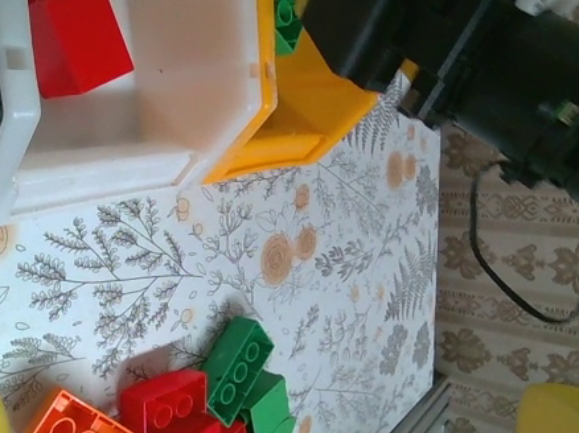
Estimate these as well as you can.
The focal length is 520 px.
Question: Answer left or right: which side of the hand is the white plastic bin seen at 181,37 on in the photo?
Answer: left

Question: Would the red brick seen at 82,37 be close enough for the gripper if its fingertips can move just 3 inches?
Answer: no

